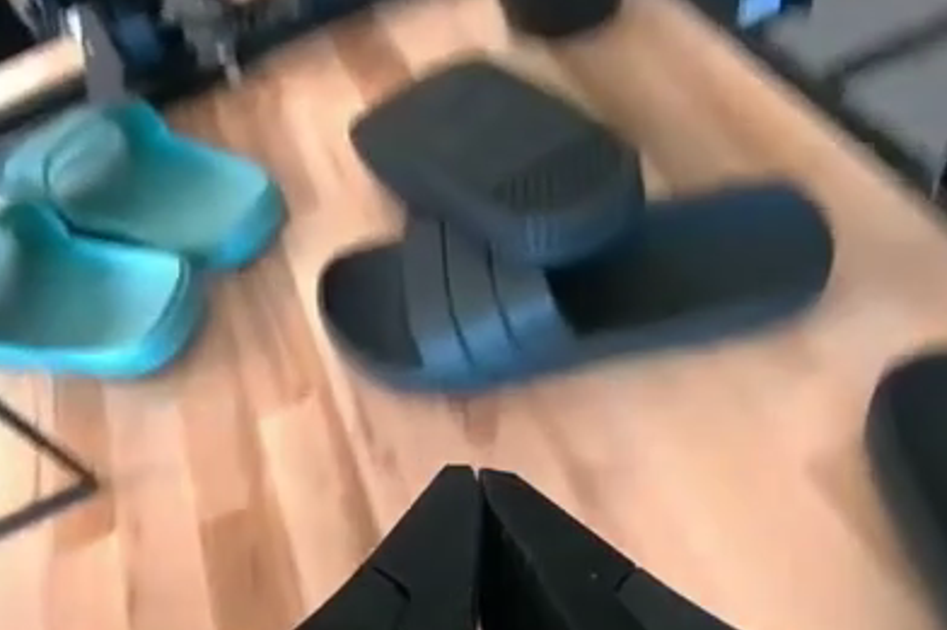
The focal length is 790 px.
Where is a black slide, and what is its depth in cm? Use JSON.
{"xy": [450, 319], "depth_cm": 37.1}
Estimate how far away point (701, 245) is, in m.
0.381
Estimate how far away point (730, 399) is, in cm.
36.2
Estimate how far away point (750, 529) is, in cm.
32.7
